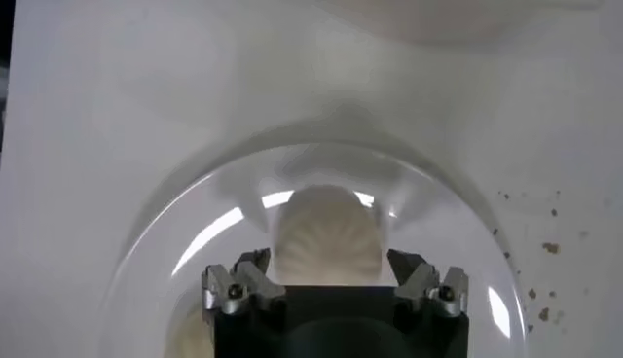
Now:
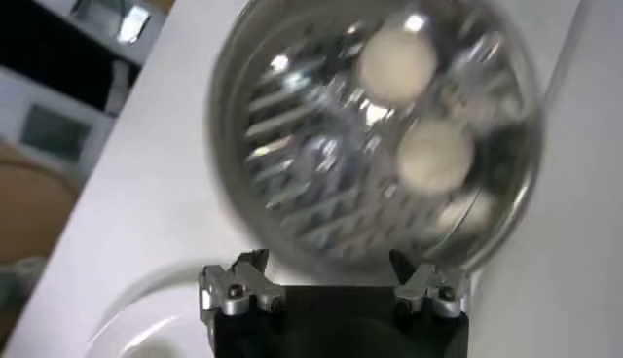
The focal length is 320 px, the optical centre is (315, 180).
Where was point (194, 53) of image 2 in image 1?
out of view
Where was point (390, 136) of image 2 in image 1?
out of view
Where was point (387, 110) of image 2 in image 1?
out of view
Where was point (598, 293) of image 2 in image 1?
out of view
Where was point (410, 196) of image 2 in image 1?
out of view
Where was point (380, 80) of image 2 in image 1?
out of view
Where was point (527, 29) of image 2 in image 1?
out of view
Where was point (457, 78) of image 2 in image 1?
out of view
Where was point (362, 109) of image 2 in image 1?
out of view
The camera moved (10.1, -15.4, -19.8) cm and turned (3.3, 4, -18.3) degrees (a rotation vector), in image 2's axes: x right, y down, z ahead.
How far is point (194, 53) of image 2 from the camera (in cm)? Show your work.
Same point in image 1: out of view, so can't triangulate
Depth by eye ≈ 45.8 cm
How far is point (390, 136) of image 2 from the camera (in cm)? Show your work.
Same point in image 1: out of view, so can't triangulate
Depth by eye ≈ 34.0 cm
